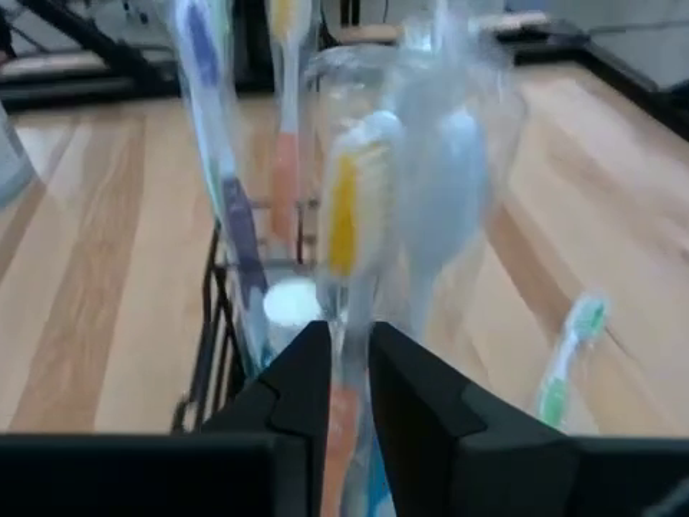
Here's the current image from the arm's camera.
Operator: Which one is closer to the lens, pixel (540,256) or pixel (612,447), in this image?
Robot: Pixel (612,447).
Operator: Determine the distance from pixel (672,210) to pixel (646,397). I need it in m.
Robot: Approximately 0.183 m.
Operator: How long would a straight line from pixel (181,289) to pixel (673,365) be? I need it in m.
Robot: Approximately 0.302 m.
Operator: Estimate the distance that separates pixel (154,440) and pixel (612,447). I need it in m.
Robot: Approximately 0.035 m.
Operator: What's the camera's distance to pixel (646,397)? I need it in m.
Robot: Approximately 0.263 m.
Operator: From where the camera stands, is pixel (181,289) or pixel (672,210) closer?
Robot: Pixel (181,289).
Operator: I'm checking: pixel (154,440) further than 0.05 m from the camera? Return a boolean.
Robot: False
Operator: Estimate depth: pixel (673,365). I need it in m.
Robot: Approximately 0.277 m.
